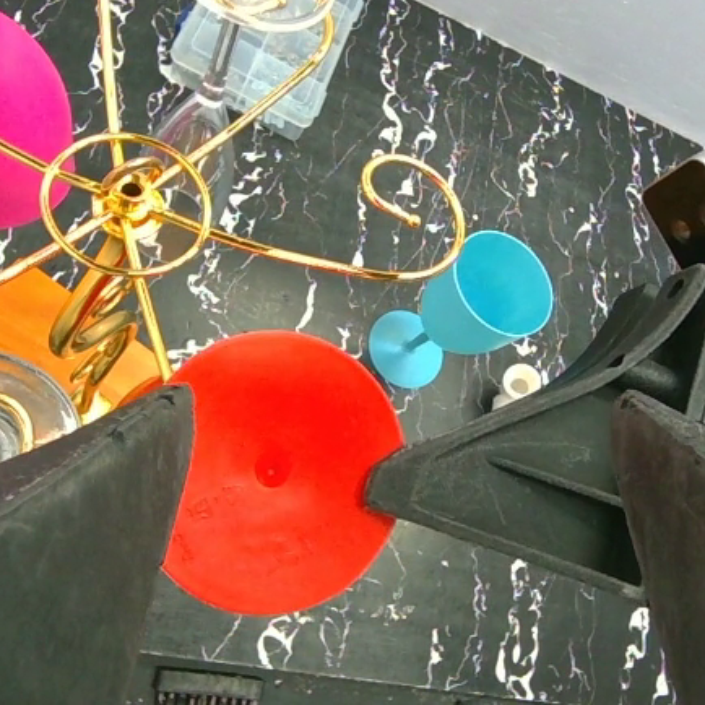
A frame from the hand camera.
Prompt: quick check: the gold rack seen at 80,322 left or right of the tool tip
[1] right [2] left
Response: 2

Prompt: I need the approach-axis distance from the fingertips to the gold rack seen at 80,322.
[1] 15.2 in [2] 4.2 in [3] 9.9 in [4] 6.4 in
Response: 2

